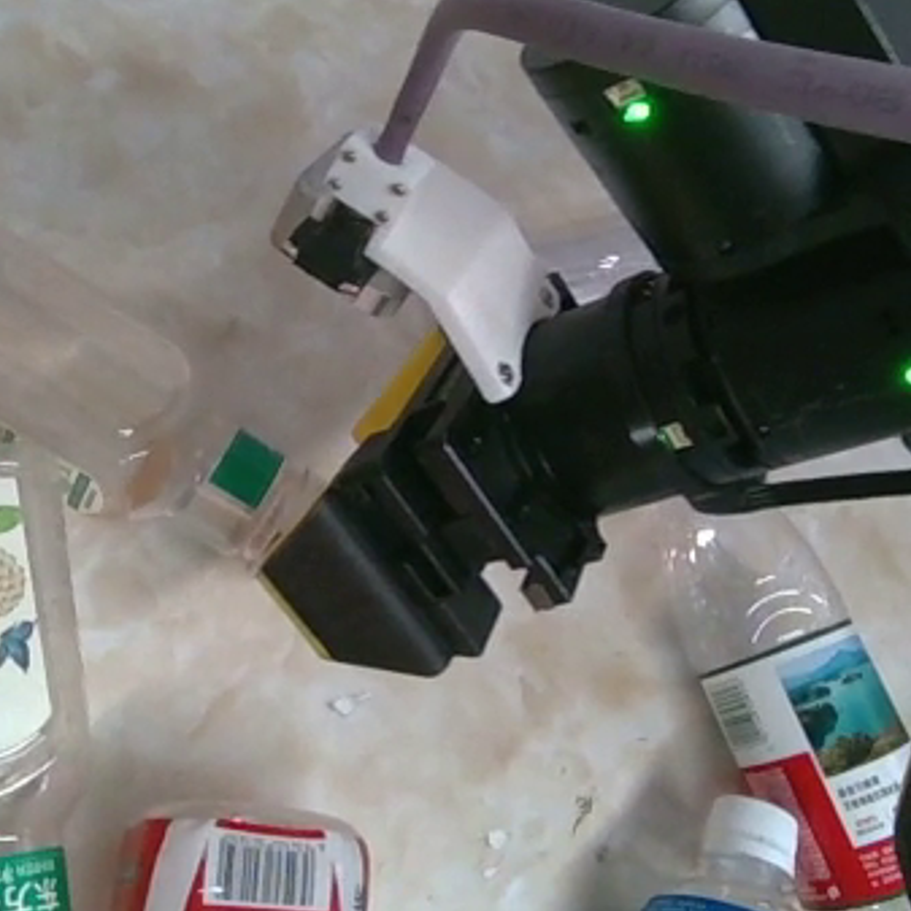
- With the camera held level facing north, which way from centre lies the barcode, west or east?
= west
- Would the barcode survive a crop that discards the right half of the image?
= yes
